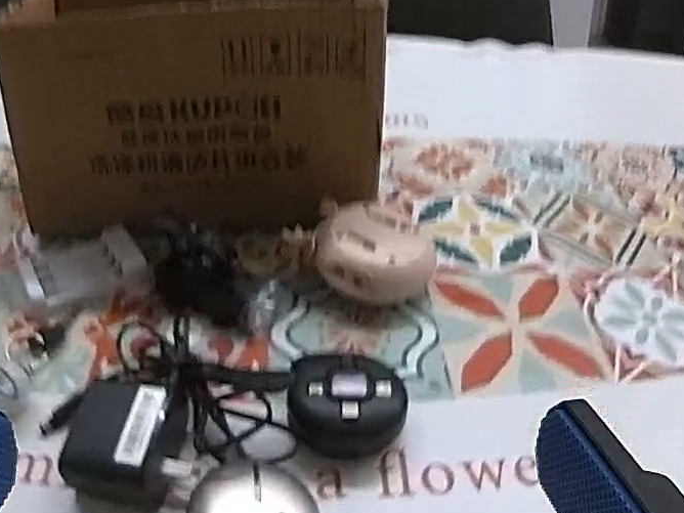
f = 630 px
**The beige rounded gadget — how wide is it in reality? Roughly is fine. Tell me briefly.**
The beige rounded gadget: about 69 mm.

**At which pixel can you see the open cardboard box, and how far away, in mm?**
(194, 95), 349 mm

